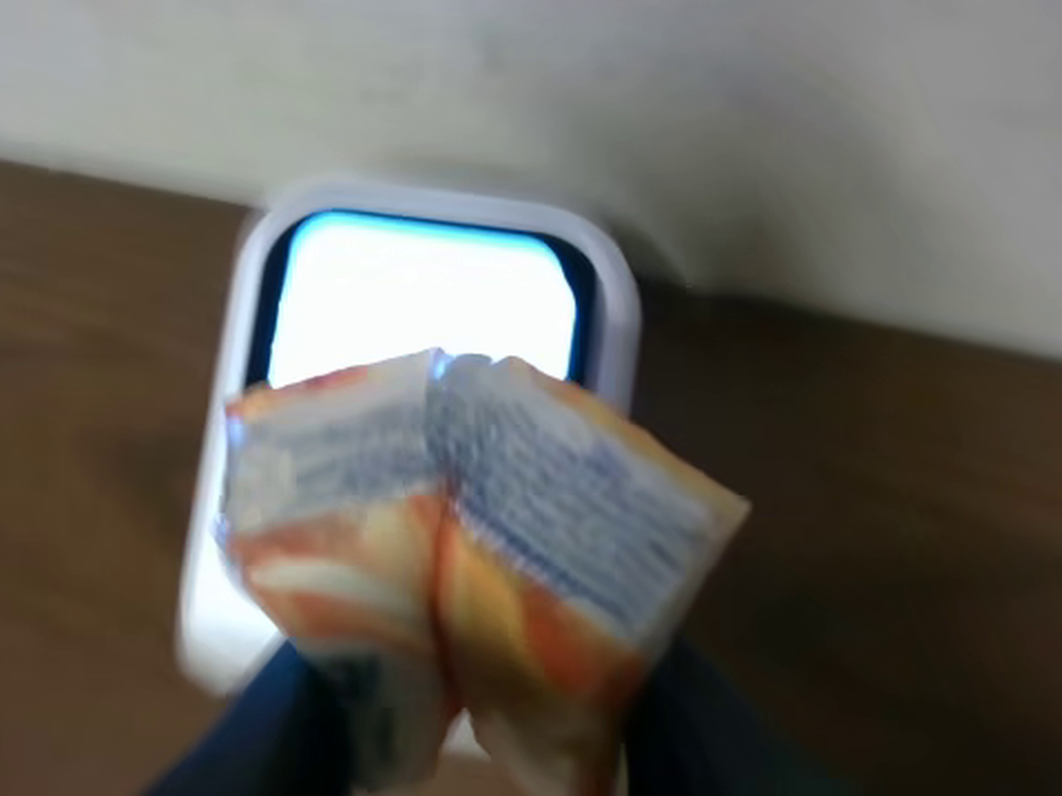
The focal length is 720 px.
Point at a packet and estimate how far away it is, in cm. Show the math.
Location: (476, 538)
Opposite edges: (232, 563), (697, 582)
Apparent size = sqrt((697 - 232)^2 + (582 - 563)^2) = 465 px
True size ≈ 4.6 cm
Depth = focal length * true size / apparent size = 720 * 4.6 / 465 = 7.1 cm
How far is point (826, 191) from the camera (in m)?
0.191
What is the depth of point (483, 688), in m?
0.076
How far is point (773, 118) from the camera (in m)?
0.175
